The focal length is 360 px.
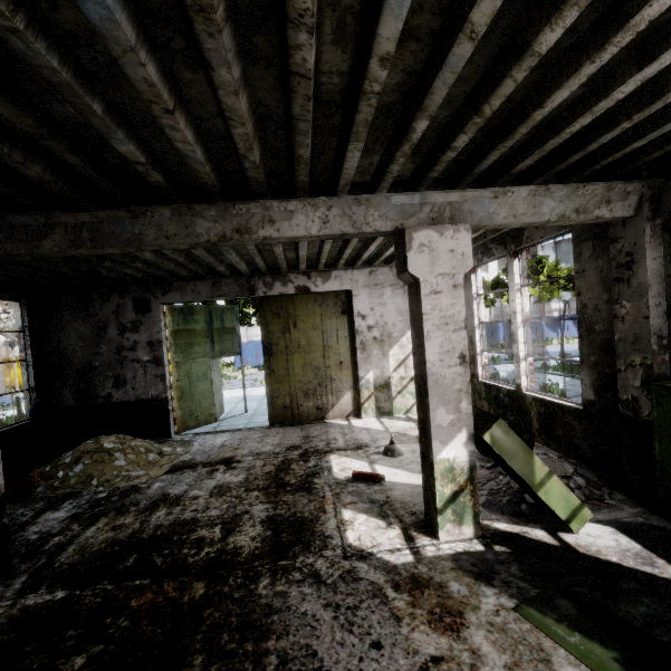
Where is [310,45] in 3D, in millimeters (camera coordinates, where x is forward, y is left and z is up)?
(2187, 151, 1768)

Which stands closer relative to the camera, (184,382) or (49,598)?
(49,598)

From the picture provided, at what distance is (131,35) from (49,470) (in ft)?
28.3

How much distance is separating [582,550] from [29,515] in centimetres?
834

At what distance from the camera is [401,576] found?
392 centimetres

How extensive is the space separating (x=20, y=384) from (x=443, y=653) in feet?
119

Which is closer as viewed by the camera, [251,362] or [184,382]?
[184,382]

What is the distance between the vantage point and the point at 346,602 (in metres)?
3.60

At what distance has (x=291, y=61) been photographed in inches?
90.9

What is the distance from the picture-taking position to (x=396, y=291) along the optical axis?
10.8 metres

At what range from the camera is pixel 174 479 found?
23.4 feet

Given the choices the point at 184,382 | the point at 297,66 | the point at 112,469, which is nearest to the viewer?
the point at 297,66

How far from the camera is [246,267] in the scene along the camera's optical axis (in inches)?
371

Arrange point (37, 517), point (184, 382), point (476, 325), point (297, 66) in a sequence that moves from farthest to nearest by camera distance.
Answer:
point (184, 382)
point (476, 325)
point (37, 517)
point (297, 66)

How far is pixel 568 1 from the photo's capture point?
2.05m

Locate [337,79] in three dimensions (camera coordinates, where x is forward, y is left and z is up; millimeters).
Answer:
(2754, -15, 1960)

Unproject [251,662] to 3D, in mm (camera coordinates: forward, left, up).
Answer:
(3008, 714, -2782)

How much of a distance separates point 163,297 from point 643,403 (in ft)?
35.0

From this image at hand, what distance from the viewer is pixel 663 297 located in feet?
15.6

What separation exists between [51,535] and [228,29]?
22.5 feet

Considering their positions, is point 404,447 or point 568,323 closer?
point 404,447

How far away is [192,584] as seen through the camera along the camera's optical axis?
403 centimetres

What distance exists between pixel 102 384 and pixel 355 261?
312 inches
